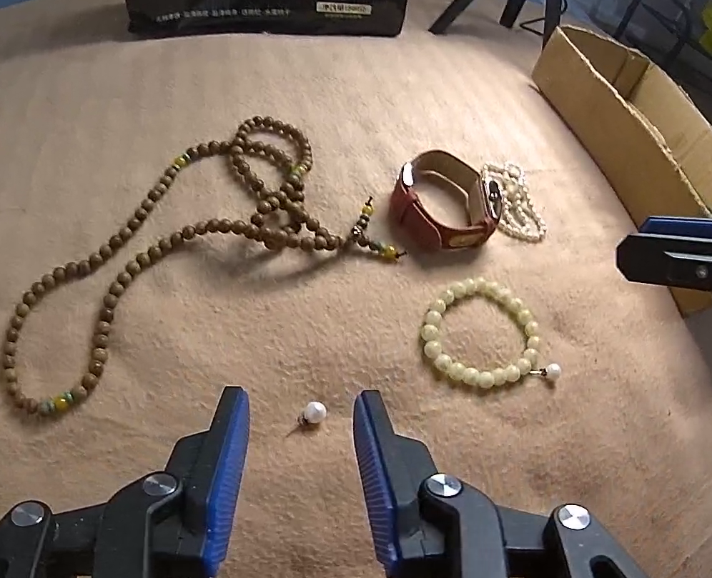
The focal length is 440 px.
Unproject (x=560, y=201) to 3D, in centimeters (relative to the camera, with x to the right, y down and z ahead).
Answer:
(14.2, -5.9, 27.5)

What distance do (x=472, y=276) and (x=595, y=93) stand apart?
0.655ft

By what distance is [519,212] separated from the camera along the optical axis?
0.257 meters

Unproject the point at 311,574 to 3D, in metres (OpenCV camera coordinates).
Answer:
(-0.013, 0.108, 0.141)

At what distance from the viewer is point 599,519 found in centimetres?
17.2

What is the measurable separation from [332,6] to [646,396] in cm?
36.0

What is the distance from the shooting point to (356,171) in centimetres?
24.5

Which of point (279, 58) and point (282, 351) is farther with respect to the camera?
point (279, 58)

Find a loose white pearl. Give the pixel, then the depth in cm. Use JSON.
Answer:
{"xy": [314, 411], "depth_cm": 17.1}

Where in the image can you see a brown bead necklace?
(152, 253)

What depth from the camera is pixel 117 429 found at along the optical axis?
14.8 centimetres

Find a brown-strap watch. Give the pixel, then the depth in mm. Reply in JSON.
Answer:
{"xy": [446, 204], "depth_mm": 246}

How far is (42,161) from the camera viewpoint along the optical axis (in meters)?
0.202

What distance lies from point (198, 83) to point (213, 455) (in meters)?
0.261

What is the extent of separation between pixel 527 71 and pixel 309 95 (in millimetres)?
239

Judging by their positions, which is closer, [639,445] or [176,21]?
[639,445]

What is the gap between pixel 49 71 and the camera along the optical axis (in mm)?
243

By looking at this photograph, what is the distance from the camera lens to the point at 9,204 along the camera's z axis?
18.3 centimetres

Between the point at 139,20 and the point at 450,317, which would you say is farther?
the point at 139,20

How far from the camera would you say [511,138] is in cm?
29.8
